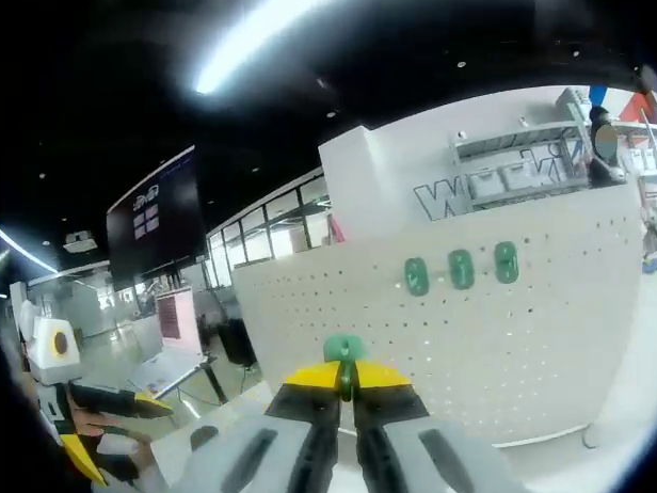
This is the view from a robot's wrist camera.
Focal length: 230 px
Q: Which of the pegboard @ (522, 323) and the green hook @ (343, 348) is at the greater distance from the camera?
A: the pegboard
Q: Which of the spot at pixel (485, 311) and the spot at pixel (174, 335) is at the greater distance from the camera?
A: the spot at pixel (174, 335)
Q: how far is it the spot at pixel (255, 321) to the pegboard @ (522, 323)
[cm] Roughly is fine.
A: about 46 centimetres
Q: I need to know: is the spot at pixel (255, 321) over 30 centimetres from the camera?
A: yes
